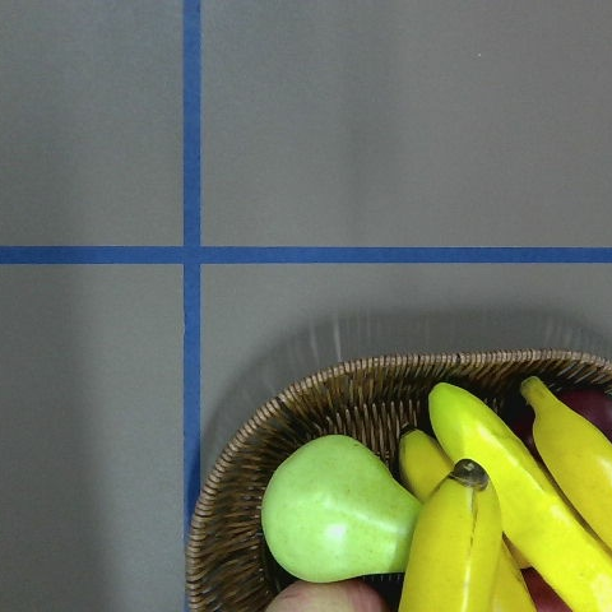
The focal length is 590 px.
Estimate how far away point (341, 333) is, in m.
0.36
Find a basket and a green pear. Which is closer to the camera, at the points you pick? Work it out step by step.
Basket: at (364, 398), depth ≈ 35.1 cm
Green pear: at (338, 519), depth ≈ 29.2 cm
Depths: 29.2 < 35.1
Closer: green pear
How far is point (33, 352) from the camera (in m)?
0.33
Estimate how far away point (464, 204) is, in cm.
36.7
